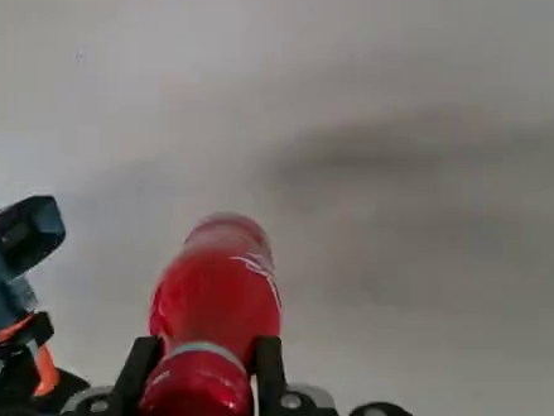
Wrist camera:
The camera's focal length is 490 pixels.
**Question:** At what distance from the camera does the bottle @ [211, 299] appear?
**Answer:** Looks like 16.6cm.

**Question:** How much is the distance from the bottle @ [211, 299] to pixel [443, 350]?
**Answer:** Roughly 41.0cm.

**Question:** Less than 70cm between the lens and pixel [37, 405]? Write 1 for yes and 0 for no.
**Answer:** 1

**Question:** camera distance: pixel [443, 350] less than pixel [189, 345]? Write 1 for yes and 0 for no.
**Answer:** 0

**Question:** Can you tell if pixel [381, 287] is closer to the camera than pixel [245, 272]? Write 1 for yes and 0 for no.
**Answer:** 0

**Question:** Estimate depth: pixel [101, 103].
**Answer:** Estimated at 55.8cm.

